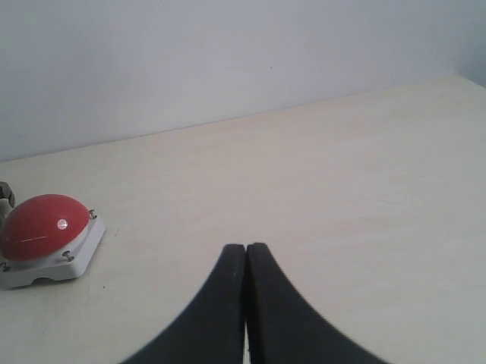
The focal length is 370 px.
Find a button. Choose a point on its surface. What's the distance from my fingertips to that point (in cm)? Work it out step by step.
Where the fingertips would meet: pixel (246, 271), depth ≈ 12.0 cm
Button: pixel (38, 224), depth ≈ 37.8 cm
Ahead = object depth − fingertip depth = 37.8 − 12.0 = 25.8 cm
Right of the fingertips ≈ -20.5 cm
Down from the fingertips ≈ 2.5 cm
Straight-line distance = √(ahead² + right² + down²) = √(25.8² + (-20.5)² + 2.5²) = 33.0 cm
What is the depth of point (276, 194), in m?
0.46
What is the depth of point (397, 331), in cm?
28.4
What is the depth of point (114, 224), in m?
0.46
